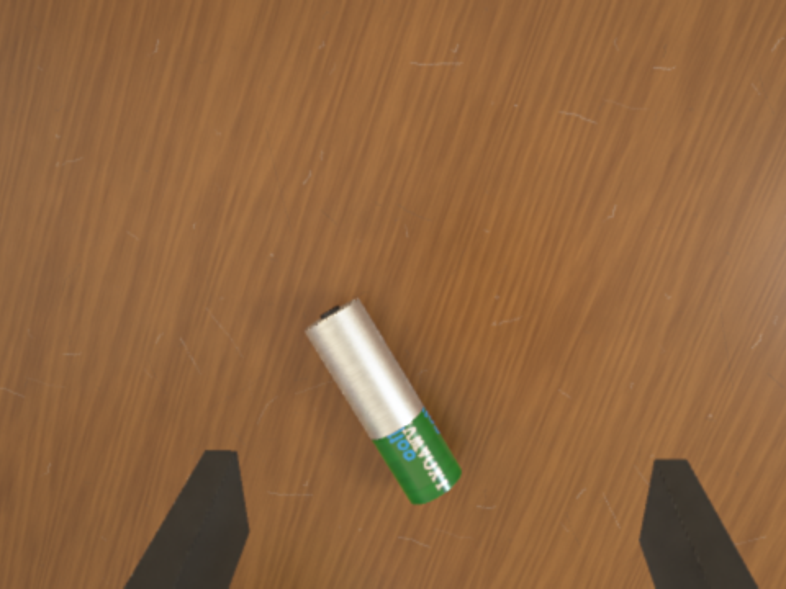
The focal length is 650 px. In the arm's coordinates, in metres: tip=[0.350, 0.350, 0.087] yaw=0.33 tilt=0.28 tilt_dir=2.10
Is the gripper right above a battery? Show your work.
Battery: pixel (383, 401)
Going straight down, the gripper lands at: (466, 322)
Gap right in the picture ≈ -0.025 m
Gap up in the picture ≈ -0.022 m
Picture right, in the arm's axes = (cos(yaw), sin(yaw)) = (cos(0.33), sin(0.33)) = (0.946, 0.324)
Picture up, in the arm's axes = (-sin(yaw), cos(yaw)) = (-0.324, 0.946)
Move = gap right · picture right + gap up · picture up = -0.025 · (0.946, 0.324) + (-0.022) · (-0.324, 0.946) = (-0.017, -0.029) m
Target = tip + move = (0.350, 0.350) + (-0.017, -0.029) = (0.333, 0.321) m
Length of the move = √((-0.017)² + (-0.029)²) = 0.034 m
Lined up (within 0.02 m)? 0.034 ≥ 0.02, so no
